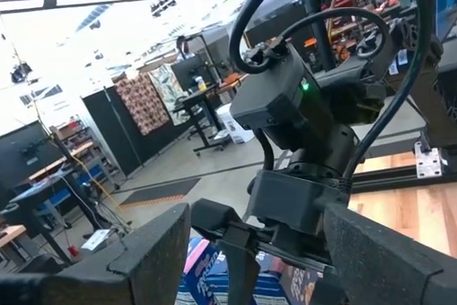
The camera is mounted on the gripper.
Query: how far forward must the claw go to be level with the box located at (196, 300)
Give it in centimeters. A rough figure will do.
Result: 17 centimeters.
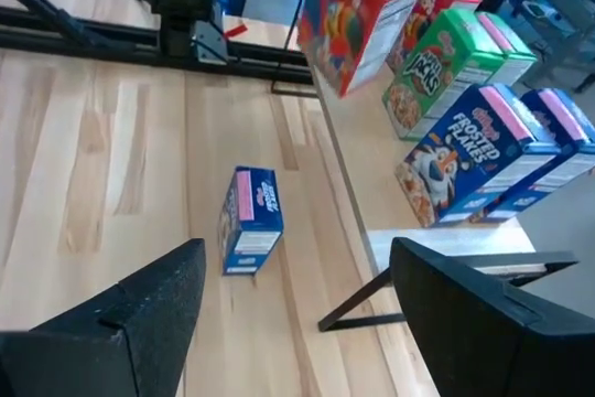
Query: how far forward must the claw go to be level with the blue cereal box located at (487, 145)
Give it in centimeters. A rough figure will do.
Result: 18 centimeters.
